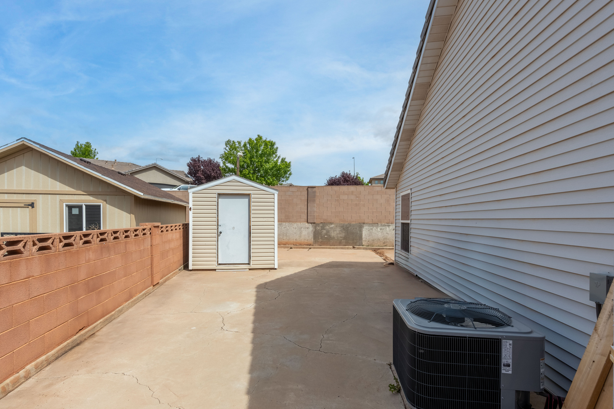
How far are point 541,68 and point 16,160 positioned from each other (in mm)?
10244

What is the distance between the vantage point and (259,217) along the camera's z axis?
8.86m

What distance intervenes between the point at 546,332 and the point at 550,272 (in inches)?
21.4

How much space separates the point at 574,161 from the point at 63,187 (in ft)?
31.5

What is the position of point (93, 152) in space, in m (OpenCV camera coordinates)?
(-30.00, -7.16, 44.37)

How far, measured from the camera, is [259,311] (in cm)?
510

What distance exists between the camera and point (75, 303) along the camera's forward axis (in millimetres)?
3619

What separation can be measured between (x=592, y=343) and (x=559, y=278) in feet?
3.71

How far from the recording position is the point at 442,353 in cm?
231

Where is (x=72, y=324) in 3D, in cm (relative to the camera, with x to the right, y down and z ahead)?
(-273, 140, 355)

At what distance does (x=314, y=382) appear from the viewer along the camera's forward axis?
2914 mm

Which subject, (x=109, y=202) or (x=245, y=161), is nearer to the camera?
(x=109, y=202)

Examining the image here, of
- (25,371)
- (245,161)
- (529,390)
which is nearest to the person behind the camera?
(529,390)

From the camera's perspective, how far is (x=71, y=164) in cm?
758

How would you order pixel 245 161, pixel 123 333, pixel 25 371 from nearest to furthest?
pixel 25 371 < pixel 123 333 < pixel 245 161

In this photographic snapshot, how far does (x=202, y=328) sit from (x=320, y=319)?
169 centimetres

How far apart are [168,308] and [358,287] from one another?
12.6 ft

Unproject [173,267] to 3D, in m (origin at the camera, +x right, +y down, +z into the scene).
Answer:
(-3.36, 1.60, 7.93)

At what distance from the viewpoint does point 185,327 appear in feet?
14.2

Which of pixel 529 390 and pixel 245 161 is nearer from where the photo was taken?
pixel 529 390

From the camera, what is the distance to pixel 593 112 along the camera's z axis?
2.66 meters

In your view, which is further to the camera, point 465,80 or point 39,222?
point 39,222

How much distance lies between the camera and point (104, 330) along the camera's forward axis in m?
4.10
